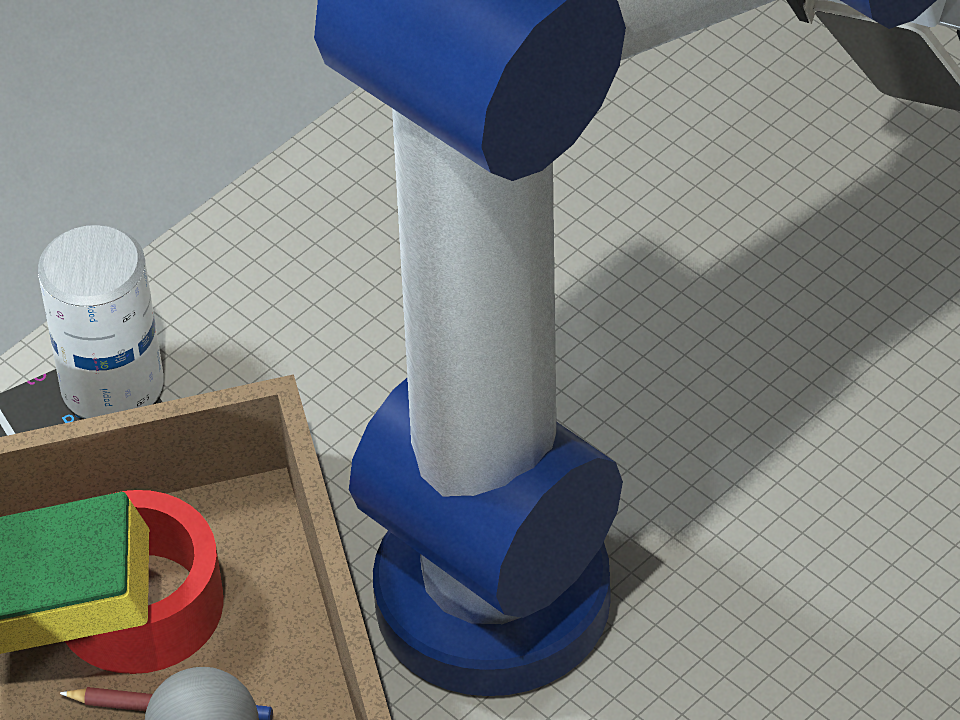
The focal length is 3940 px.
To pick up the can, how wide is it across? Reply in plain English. My estimate is 0.06 m.
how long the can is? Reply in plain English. It's 0.12 m long.
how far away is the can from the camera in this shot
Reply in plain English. It's about 2.41 m away.
